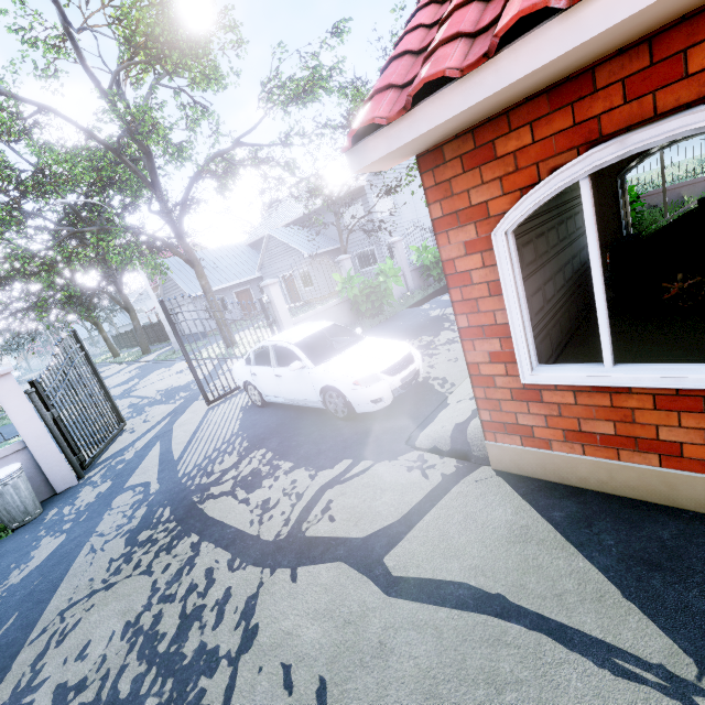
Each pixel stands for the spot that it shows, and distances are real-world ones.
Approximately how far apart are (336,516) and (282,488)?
111 cm

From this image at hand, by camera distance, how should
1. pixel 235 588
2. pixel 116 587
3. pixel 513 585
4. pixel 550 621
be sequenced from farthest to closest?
pixel 116 587
pixel 235 588
pixel 513 585
pixel 550 621

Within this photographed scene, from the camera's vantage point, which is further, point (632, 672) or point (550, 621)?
point (550, 621)

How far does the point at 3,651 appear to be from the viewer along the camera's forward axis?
11.4ft

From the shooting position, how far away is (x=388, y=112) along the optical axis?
2436 millimetres

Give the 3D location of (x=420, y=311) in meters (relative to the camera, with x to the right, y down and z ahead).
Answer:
(2.35, -1.43, 12.22)

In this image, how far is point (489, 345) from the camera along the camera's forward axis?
3.18 metres

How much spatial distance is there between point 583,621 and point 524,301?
2197mm

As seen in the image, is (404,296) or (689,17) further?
(404,296)

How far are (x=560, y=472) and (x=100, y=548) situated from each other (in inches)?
220

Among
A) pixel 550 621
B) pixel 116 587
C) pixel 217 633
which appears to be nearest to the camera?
pixel 550 621

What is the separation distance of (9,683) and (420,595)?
3705 millimetres

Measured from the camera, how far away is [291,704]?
227 centimetres

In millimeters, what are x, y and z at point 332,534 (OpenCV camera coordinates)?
(-206, 1841, 3561)

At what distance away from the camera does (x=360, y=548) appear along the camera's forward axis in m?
3.29

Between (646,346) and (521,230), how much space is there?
2.19m

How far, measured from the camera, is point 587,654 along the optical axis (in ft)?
6.68

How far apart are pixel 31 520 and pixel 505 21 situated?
8.89 meters

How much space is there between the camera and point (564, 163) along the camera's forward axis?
2309 mm

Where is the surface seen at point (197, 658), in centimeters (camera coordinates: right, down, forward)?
(-121, 240, 277)

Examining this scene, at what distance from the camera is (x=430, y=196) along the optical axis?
299cm

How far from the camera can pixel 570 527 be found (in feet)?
9.27
